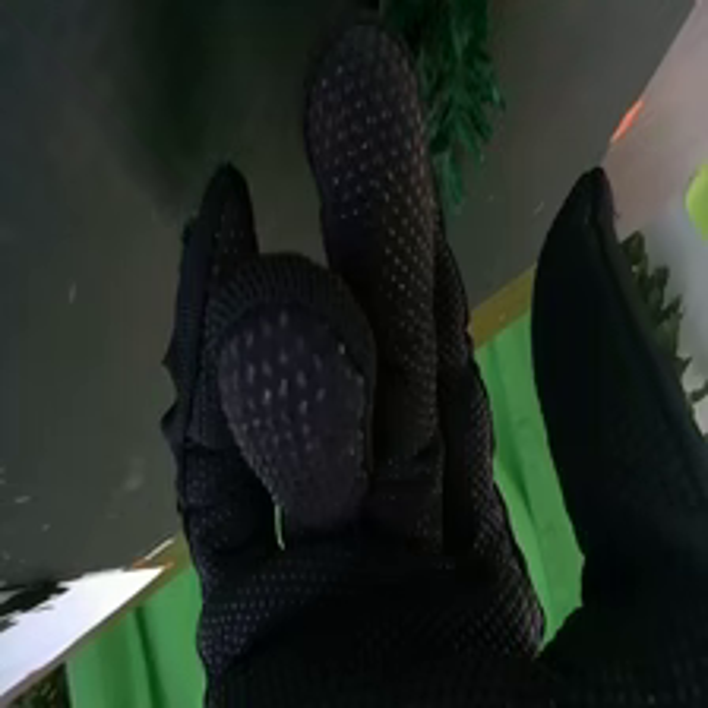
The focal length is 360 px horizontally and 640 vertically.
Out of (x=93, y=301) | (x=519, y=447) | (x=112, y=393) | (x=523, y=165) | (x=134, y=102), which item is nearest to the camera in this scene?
(x=134, y=102)

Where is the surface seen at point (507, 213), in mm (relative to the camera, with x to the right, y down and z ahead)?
(96, -50, 229)

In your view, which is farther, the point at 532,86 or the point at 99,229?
the point at 532,86

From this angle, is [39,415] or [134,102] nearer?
[134,102]

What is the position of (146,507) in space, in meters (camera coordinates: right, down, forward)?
(-0.146, 0.061, 0.246)

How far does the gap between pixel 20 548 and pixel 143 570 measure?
16.2 cm

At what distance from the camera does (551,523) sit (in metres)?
1.159

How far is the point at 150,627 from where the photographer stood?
4.183 ft

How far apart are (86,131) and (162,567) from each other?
0.361 metres

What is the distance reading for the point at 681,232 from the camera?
92.41 inches

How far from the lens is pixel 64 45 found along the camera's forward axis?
0.071 metres

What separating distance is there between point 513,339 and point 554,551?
1.350ft

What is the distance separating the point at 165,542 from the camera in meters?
0.324

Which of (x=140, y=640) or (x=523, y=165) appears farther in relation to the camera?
(x=140, y=640)

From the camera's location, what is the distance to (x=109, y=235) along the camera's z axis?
10.2 cm

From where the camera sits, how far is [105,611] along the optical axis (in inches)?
14.71

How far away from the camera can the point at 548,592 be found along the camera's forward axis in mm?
1122

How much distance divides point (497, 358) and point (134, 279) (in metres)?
1.268

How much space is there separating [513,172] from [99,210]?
0.190 metres

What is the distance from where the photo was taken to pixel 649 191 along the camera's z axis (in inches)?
15.35

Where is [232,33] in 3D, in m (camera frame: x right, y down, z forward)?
(-0.030, -0.042, 0.084)

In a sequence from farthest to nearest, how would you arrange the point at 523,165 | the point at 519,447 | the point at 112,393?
1. the point at 519,447
2. the point at 523,165
3. the point at 112,393

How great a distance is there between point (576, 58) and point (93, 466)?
0.254 meters
